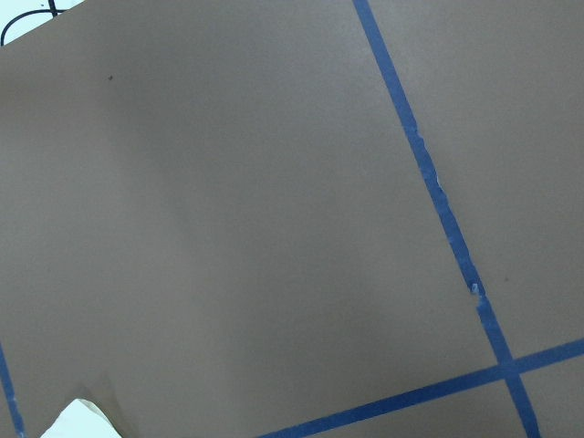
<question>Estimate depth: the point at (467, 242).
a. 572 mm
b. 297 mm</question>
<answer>b.</answer>
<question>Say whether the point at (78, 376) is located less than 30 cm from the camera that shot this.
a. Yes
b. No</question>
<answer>b.</answer>
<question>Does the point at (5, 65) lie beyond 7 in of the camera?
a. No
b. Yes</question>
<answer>b.</answer>
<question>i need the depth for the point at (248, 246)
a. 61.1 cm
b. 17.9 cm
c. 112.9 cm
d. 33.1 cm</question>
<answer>d.</answer>
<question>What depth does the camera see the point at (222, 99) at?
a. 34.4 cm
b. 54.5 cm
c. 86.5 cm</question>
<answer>a.</answer>
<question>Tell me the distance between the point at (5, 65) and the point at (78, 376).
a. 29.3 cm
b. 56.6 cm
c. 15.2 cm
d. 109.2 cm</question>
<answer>a.</answer>
